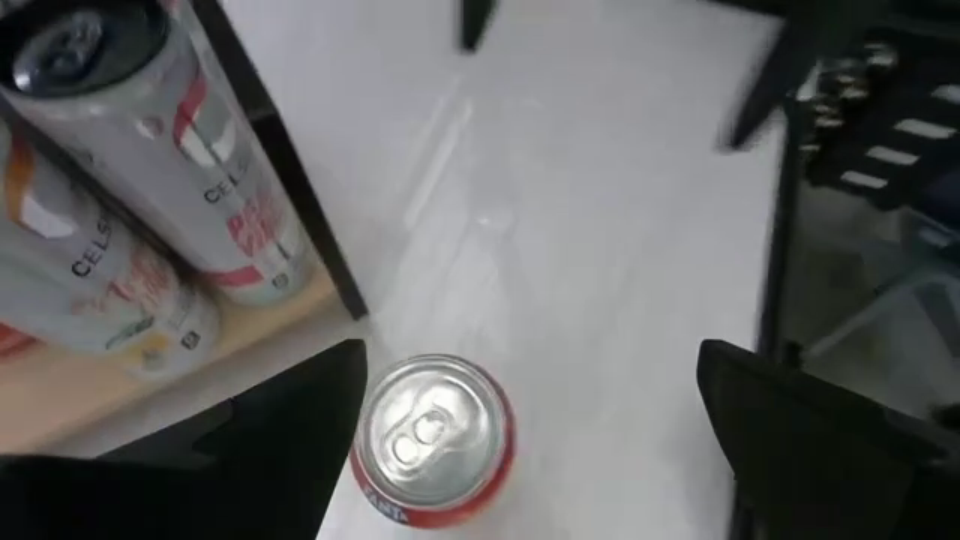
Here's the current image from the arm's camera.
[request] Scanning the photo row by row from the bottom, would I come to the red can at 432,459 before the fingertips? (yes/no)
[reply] Yes
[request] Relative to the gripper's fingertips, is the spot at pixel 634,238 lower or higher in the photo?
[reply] Higher
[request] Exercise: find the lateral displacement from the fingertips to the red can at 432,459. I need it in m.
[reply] Left by 0.028 m
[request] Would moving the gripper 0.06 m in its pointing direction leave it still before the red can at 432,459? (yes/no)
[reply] No
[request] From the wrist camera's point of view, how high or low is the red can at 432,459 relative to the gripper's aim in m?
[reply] Down by 0.062 m
